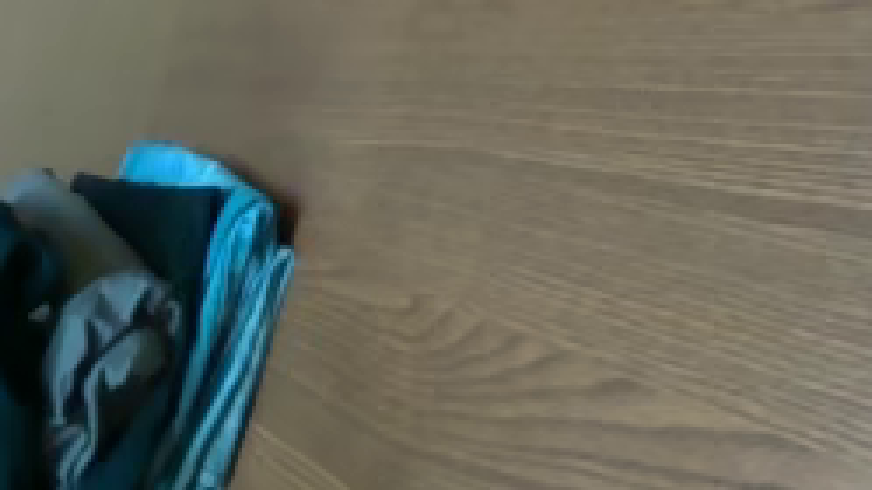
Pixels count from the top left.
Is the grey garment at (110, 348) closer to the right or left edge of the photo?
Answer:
Left
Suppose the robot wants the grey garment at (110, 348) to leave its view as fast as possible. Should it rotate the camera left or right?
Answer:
Right
